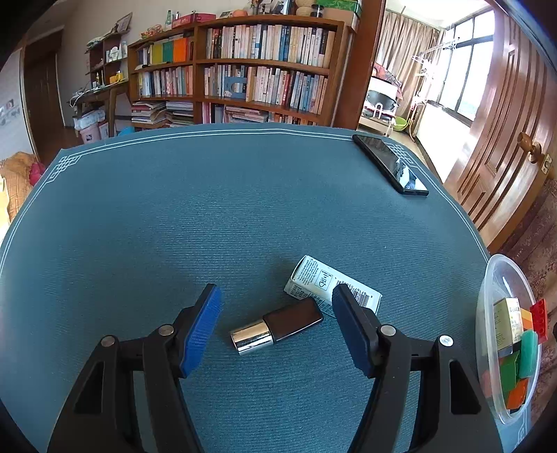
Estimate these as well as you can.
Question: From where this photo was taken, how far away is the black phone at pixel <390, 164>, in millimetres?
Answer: around 303 mm

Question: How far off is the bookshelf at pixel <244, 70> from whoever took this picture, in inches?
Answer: around 35.8 in

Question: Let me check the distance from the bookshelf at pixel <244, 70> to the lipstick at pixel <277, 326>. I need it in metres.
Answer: around 1.238 m

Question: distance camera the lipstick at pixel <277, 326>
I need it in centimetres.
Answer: around 12.0 cm

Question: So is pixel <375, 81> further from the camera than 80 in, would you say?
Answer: yep

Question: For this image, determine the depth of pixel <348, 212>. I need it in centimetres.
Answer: around 21.9 cm

